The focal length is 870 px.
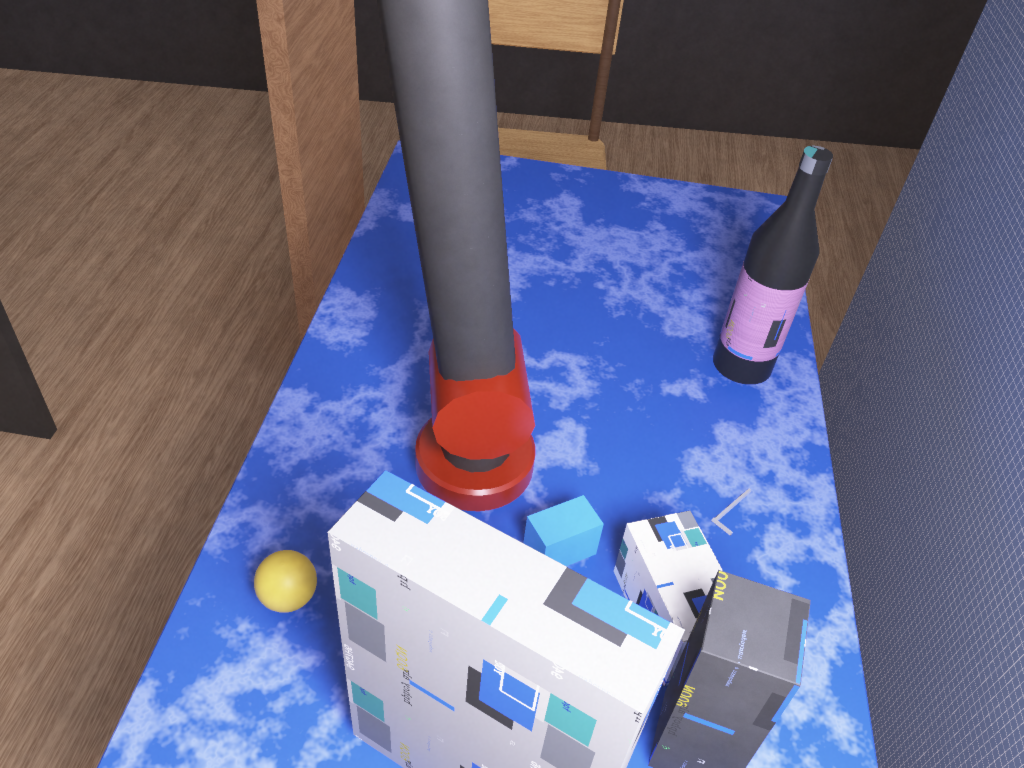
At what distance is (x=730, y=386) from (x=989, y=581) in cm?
35.1

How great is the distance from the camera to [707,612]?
2.077 ft

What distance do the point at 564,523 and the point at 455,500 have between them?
0.403 feet

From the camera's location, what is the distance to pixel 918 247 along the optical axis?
1.276 metres

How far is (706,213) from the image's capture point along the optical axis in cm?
135.1

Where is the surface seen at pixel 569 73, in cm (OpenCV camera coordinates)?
(20.7, -112.0, 313.8)

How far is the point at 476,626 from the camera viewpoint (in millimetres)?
505

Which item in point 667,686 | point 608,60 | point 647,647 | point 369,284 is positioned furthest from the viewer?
point 608,60

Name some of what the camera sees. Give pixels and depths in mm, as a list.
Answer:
- hex key [727,510]: 936 mm
- bottle [773,278]: 970 mm

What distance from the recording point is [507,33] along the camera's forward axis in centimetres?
206.1

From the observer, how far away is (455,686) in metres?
0.571

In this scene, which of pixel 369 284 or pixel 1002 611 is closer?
pixel 1002 611

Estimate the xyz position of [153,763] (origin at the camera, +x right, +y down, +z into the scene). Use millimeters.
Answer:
(-293, 311, 712)

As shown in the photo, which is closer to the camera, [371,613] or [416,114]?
[371,613]

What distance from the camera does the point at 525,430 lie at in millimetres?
845

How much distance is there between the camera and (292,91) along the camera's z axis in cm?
164.3

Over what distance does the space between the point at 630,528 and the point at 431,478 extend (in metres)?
0.217

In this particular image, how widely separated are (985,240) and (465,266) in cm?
71.8
